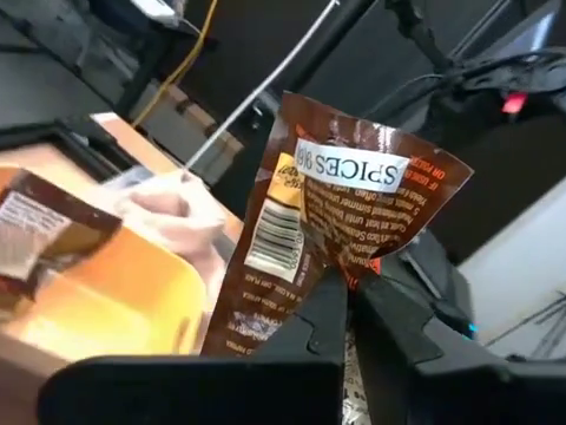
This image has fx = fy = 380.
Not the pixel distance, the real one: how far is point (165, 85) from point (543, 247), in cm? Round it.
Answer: 294 centimeters
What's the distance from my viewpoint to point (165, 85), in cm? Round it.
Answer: 236 centimeters
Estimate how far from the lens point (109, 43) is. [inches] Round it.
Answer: 108 inches
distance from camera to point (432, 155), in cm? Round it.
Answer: 9 centimeters
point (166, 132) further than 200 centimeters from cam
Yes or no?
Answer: Yes
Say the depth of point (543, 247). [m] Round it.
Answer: 2.81 meters
